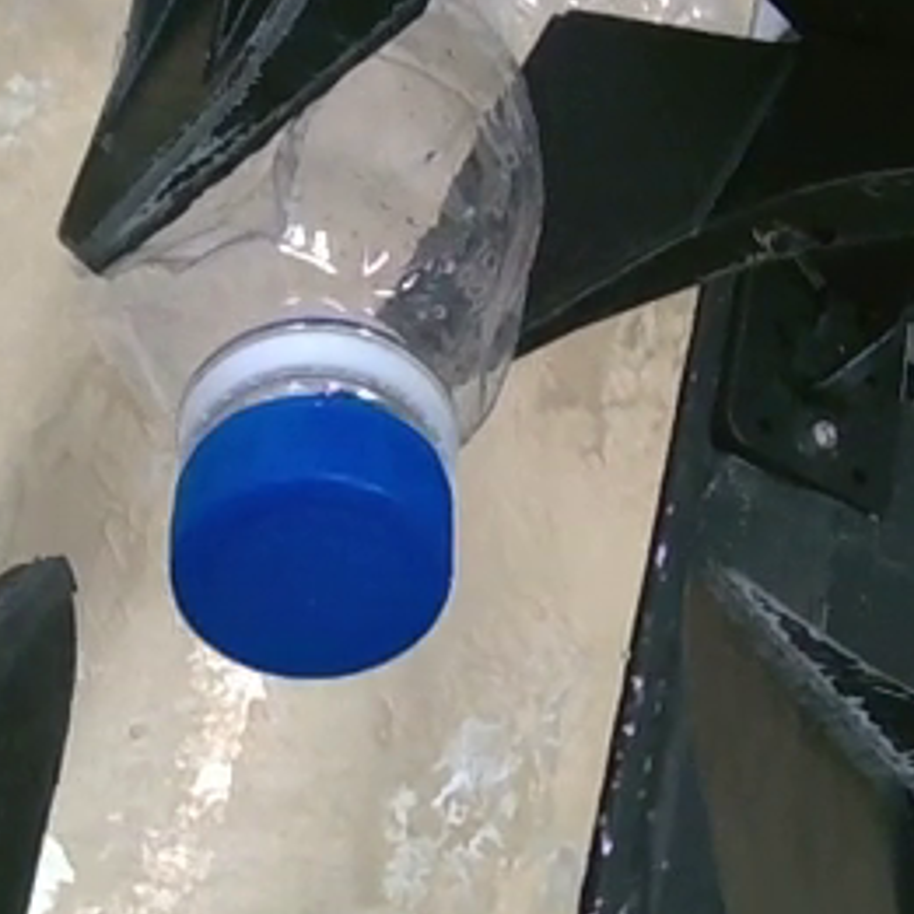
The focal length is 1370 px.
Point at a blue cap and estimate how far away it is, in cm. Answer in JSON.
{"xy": [313, 530], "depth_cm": 13.6}
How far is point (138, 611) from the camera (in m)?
0.34
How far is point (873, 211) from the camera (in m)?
0.19
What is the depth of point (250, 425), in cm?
14.0
